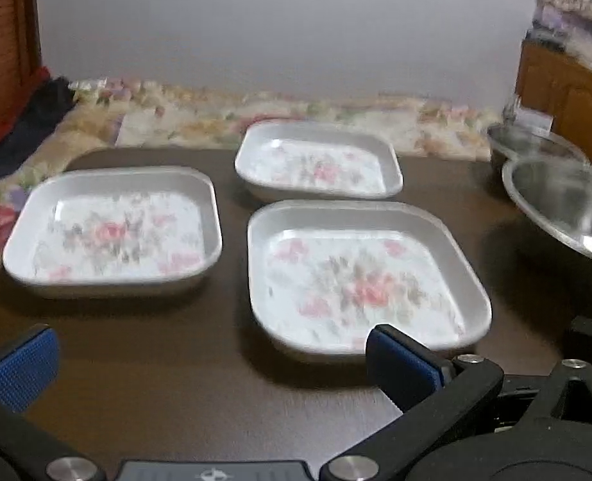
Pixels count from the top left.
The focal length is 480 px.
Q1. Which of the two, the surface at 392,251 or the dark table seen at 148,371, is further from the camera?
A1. surface at 392,251

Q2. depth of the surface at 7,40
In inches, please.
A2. 38.9

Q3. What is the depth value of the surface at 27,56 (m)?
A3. 1.095

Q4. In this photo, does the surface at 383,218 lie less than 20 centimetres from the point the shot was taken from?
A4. nope

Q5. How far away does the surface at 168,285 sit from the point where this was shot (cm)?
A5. 28.1

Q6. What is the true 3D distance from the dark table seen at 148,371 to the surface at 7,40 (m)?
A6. 1.156

